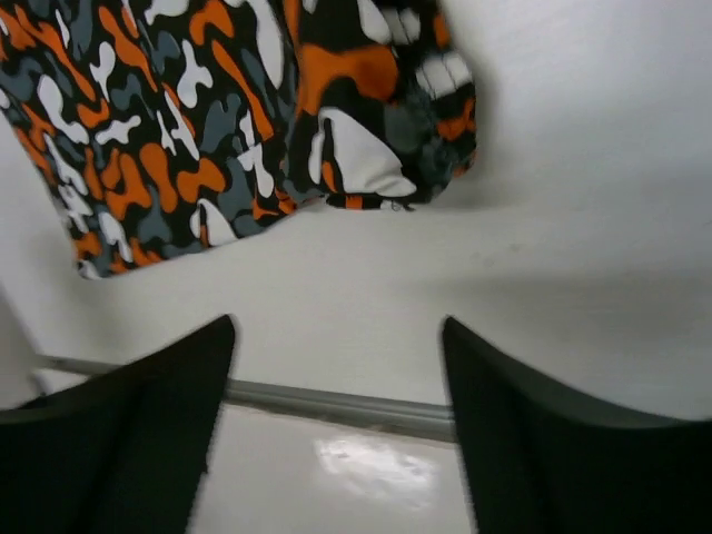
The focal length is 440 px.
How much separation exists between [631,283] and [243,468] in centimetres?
43.0

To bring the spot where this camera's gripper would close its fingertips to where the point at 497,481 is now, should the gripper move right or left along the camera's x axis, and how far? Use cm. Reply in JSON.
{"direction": "right", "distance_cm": 3.6}

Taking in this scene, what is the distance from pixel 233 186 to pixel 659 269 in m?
0.249

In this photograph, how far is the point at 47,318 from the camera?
615 millimetres

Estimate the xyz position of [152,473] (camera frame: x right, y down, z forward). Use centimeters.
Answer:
(-4.2, 4.1, 8.8)

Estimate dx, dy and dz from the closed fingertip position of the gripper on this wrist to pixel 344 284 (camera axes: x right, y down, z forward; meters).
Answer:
(-0.002, -0.010, 0.141)

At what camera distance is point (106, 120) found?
34.4 centimetres

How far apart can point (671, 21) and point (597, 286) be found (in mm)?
109

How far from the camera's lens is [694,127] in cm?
16.3

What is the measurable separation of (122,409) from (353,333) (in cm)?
23.5

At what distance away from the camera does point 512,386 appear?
8.5 centimetres

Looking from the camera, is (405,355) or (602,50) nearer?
(602,50)

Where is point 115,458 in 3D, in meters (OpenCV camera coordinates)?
(-0.042, 0.032, 0.074)

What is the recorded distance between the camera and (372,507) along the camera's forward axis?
37.9 cm

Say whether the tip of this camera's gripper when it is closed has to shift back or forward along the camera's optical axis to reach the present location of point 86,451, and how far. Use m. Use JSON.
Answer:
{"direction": "back", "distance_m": 0.083}

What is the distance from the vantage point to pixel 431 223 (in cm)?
23.7

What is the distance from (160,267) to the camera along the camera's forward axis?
39.9cm

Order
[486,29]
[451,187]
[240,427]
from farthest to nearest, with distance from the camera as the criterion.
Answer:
[240,427], [451,187], [486,29]

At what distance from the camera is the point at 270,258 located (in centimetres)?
31.7

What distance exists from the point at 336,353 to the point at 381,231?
112mm

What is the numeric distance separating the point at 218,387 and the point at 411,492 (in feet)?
0.883

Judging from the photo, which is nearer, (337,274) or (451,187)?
(451,187)

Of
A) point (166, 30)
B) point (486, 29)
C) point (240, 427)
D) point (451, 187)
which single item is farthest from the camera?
point (240, 427)

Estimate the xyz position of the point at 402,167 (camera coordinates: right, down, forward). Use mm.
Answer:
(17, -39, 162)

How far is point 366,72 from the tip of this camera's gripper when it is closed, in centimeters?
8.9

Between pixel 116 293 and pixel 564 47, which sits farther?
pixel 116 293

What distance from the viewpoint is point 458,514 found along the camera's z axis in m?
0.325
